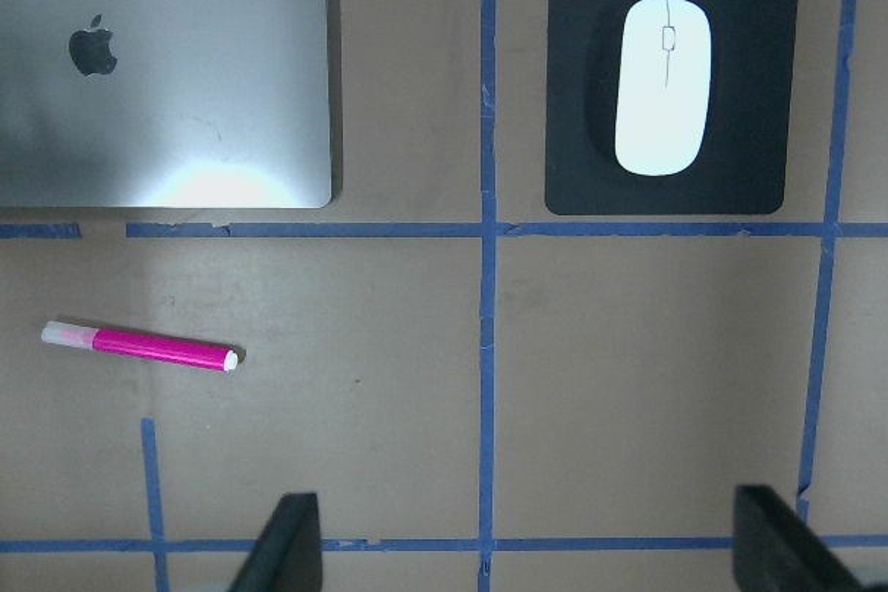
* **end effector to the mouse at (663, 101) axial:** 0.286 m
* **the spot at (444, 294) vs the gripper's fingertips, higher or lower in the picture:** Higher
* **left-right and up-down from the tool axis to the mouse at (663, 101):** Right 0.109 m, up 0.133 m
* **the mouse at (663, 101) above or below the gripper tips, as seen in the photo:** Above
